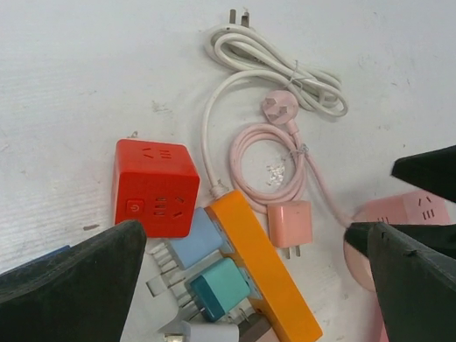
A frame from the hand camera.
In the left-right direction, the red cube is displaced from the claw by 79 mm to the left.
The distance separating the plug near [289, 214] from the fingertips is 229 mm.
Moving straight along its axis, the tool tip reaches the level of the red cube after 97 mm.
